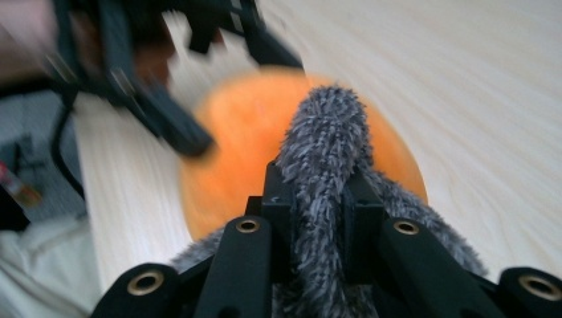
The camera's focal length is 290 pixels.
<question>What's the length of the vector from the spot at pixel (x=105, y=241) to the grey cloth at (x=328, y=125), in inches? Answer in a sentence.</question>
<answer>As the crow flies, the spot at pixel (x=105, y=241) to the grey cloth at (x=328, y=125) is 7.6 inches.</answer>
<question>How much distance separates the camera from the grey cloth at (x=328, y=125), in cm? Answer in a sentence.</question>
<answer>The grey cloth at (x=328, y=125) has a depth from the camera of 9.0 centimeters.</answer>
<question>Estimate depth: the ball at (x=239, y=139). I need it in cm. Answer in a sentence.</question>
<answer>The camera is separated from the ball at (x=239, y=139) by 11.3 centimeters.</answer>
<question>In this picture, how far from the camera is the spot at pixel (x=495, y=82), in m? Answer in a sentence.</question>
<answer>From the lens, the spot at pixel (x=495, y=82) is about 0.280 meters away.</answer>
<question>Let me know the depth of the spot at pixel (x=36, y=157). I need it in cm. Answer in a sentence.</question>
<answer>In this image, the depth of the spot at pixel (x=36, y=157) is roughly 119.2 centimeters.</answer>
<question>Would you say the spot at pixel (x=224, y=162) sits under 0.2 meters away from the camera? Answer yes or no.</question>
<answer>Yes</answer>
